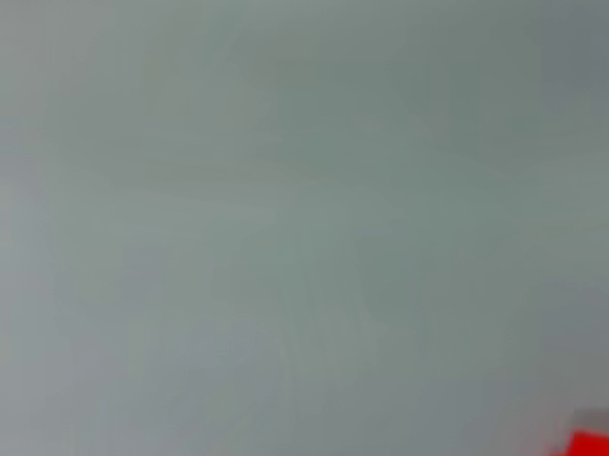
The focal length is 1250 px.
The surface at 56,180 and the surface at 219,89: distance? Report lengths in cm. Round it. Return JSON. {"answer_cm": 4}
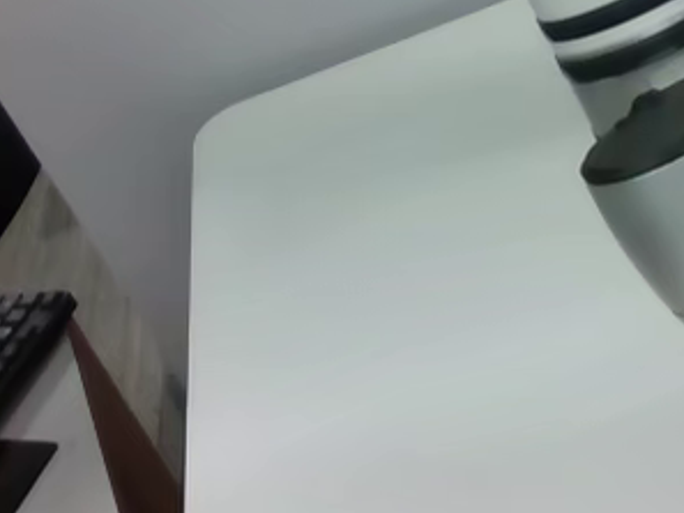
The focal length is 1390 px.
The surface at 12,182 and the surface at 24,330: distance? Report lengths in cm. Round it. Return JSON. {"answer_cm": 11}
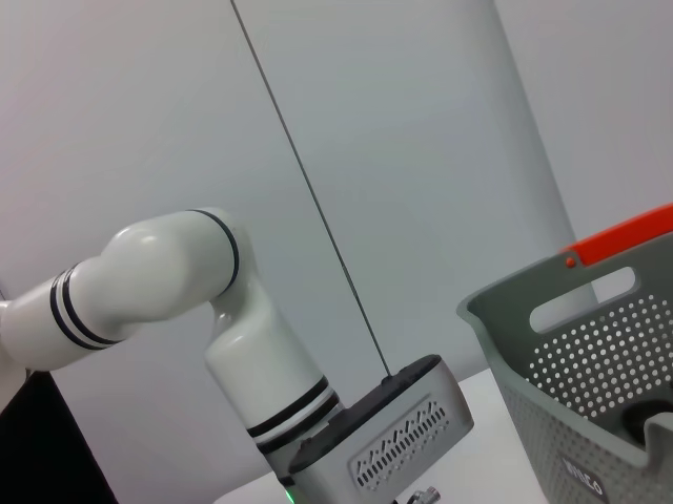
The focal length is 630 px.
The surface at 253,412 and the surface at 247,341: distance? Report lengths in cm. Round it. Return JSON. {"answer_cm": 4}
